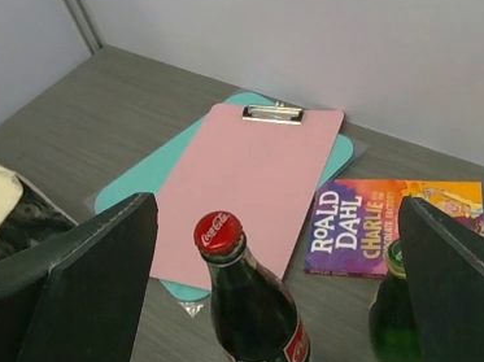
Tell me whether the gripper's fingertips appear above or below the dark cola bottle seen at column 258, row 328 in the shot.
above
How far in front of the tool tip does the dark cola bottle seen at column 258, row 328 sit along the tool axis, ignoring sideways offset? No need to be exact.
0.04 m
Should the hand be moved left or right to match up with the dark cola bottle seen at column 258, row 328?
left
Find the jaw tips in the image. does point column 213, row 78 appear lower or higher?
higher
